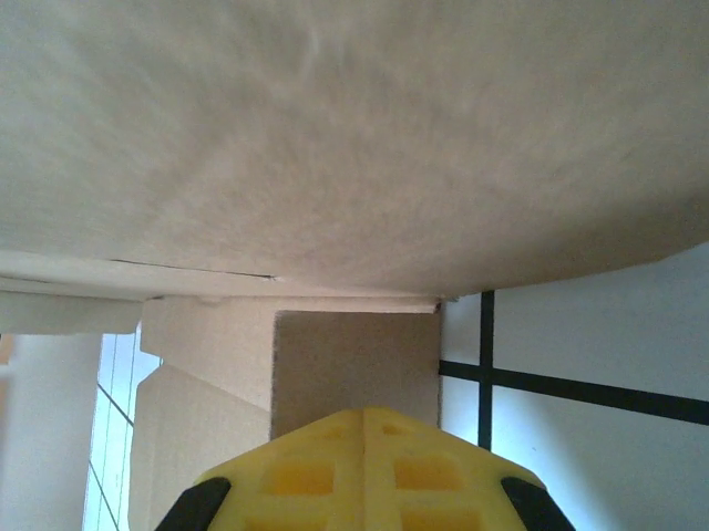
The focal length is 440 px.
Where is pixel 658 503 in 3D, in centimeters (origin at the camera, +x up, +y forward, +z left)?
(-4.2, 7.7, -5.4)

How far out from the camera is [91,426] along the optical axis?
0.596 m

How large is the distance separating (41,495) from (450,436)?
70.7 cm

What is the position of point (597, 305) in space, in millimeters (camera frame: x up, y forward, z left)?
(-7, 89, -50)

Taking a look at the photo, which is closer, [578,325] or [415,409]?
[578,325]

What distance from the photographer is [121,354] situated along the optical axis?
18.46 inches

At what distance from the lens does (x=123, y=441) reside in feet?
1.388

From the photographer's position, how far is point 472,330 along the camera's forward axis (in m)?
0.113

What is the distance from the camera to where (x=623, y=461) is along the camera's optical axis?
8.2 centimetres

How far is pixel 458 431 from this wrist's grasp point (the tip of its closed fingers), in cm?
3.3

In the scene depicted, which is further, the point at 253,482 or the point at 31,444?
the point at 31,444

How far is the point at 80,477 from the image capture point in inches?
23.20

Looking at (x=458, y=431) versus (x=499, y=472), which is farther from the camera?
(x=458, y=431)

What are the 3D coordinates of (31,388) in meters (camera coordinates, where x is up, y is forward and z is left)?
(-0.157, 0.570, 0.425)

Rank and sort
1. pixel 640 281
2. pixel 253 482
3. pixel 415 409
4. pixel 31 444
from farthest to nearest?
1. pixel 31 444
2. pixel 415 409
3. pixel 640 281
4. pixel 253 482

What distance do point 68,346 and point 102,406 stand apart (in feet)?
0.390

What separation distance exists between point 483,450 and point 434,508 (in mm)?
17

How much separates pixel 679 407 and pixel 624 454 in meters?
0.014

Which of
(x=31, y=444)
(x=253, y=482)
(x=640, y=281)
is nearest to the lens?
(x=253, y=482)

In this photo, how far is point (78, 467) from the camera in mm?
589

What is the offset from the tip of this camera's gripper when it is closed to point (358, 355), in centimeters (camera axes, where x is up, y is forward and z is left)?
(1.5, 0.6, 0.1)

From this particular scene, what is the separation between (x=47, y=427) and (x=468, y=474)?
27.10 inches

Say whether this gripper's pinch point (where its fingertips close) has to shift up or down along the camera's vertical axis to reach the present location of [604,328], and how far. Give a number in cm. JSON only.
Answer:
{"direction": "up", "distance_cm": 2.3}

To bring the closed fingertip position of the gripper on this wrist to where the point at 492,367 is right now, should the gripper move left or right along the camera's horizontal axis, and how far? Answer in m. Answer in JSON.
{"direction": "right", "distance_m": 0.032}

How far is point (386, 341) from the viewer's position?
10.5cm

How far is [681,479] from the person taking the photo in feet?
0.246
